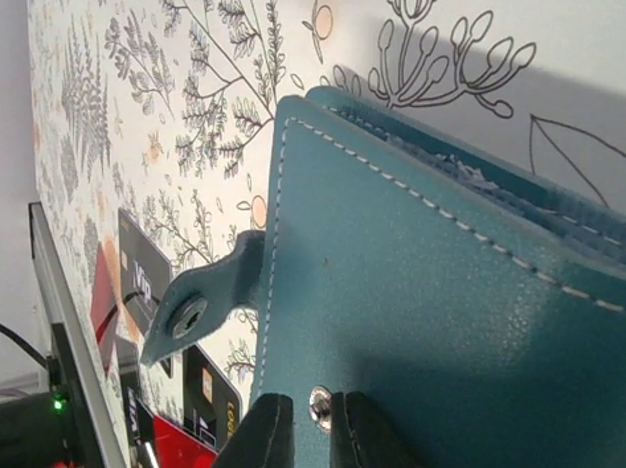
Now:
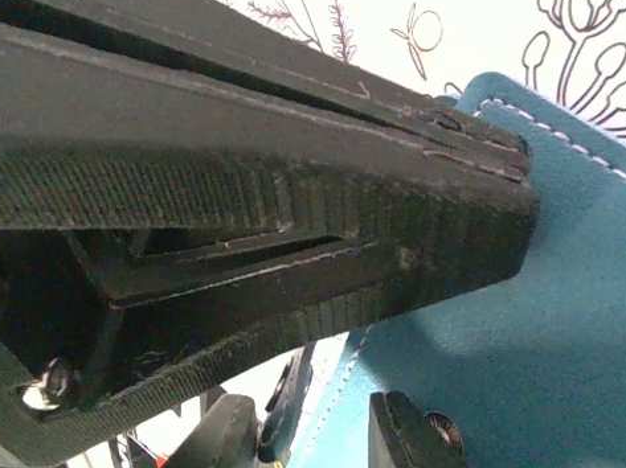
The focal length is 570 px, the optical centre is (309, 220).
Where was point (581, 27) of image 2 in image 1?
[411, 14]
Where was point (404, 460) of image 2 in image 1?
on the gripper
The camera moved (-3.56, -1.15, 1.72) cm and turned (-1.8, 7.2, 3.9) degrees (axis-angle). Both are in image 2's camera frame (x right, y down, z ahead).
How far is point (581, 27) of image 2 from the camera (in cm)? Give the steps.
Match in image 1: (411, 14)
Lens distortion: small
Corrected for the turn = (411, 14) rotated by (1.8, -7.2, -3.9) degrees = (324, -8)
Shift in x = 324 − 581 = -257 px
Pixels from centre = 324 − 309 = 15 px
Depth = (focal length × move right − pixels from centre × move ahead) ÷ shift = (570 × (-3.56) − 15 × 1.72) ÷ (-257) = (-2029.2 − 25.8) ÷ (-257) = -2055 ÷ (-257) = 8.0 cm
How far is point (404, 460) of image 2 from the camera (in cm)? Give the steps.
Match in image 1: it moves with the camera, so can't triangulate
Depth ≈ 7.1 cm
